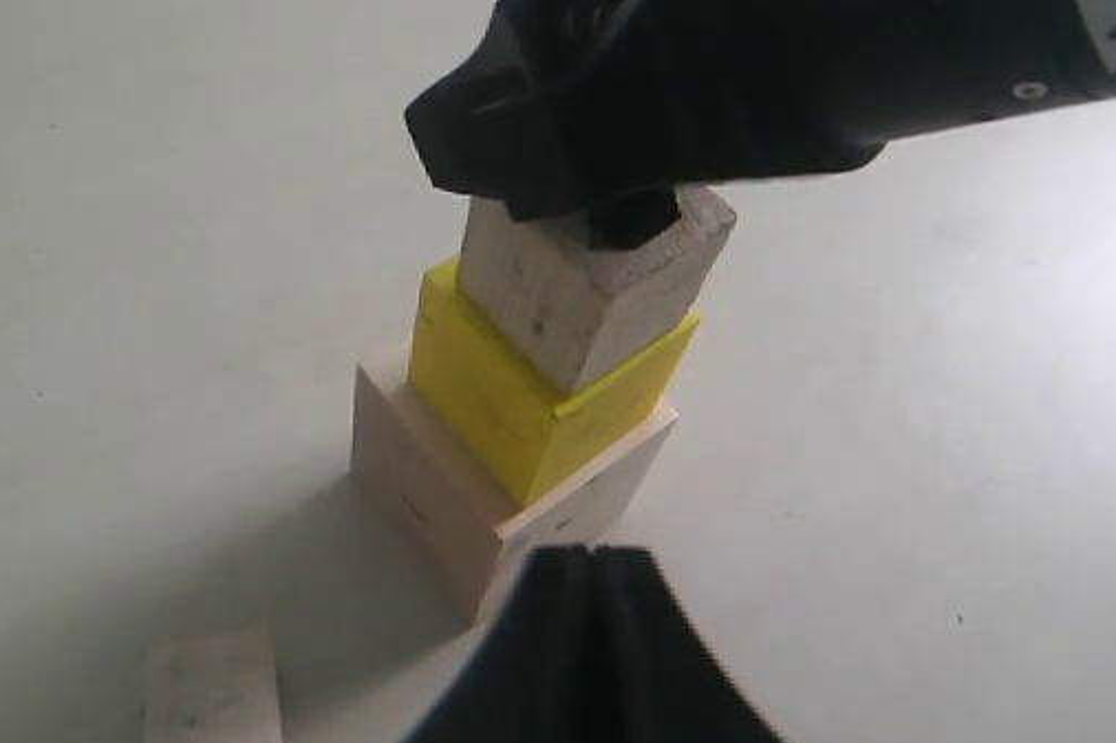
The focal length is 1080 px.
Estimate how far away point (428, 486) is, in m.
0.37
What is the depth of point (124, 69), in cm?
51.9
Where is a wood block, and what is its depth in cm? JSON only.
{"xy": [576, 309], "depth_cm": 27.3}
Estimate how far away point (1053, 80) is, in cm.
16.9
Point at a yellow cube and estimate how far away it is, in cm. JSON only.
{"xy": [532, 437], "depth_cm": 31.3}
